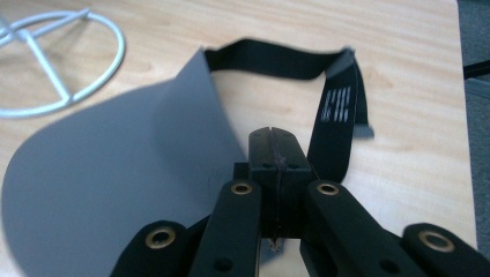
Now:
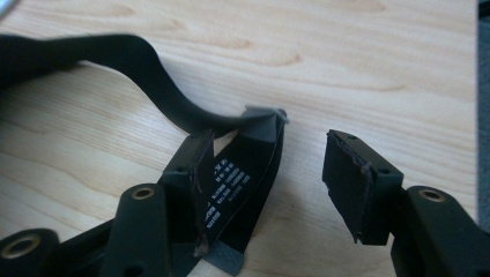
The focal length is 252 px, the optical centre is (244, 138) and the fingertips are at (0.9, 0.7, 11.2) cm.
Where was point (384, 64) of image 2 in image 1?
[395, 129]
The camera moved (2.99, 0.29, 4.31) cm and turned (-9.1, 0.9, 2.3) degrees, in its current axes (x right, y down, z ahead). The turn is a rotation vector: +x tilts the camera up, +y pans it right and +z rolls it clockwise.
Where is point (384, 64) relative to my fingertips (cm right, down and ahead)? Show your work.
Same point in image 1: (395, 129)
Lens distortion: small
Without the rotation = (395, 129) rotated by (9.1, -0.9, -2.3) degrees = (391, 83)
Parallax in y = 83 - 64 = 19 px
Pixels from centre = 83 - 138 = -55 px
Depth = (focal length · move down - pixels from centre · move ahead) / parallax = (252 · 0.29 - (-55) · 4.31) / 19 = (73.08 - (-237.05)) / 19 = 310.13 / 19 = 16.3 cm
Right of the camera = (x - centre x) · depth / focal length = (384 - 244) · 16.3 / 252 = 9.1 cm
Down from the camera = (y - centre y) · depth / focal length = (64 - 138) · 16.3 / 252 = -4.8 cm
From the fingertips = (right, down, depth) - fingertips = (9.1, -4.8, 16.3) - (0.9, 0.7, 11.2) = (8.2, -5.5, 5.1) cm
Between the fingers? no
